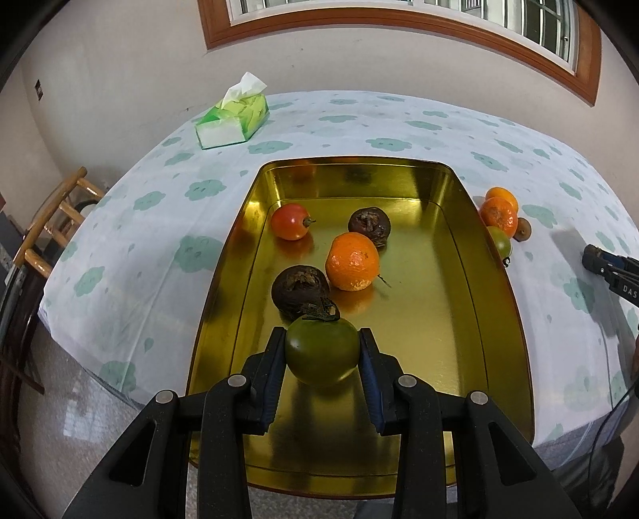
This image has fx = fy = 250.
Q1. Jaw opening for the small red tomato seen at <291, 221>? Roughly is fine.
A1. about 3 centimeters

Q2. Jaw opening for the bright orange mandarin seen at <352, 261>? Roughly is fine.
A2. about 4 centimeters

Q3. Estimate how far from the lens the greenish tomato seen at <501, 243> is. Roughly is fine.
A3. about 16 centimeters

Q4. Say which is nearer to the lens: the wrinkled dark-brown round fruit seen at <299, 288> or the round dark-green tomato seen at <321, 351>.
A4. the round dark-green tomato

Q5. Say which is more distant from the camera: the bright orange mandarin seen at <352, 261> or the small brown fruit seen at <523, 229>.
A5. the small brown fruit

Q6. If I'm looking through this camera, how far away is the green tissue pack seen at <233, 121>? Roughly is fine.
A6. about 32 centimeters

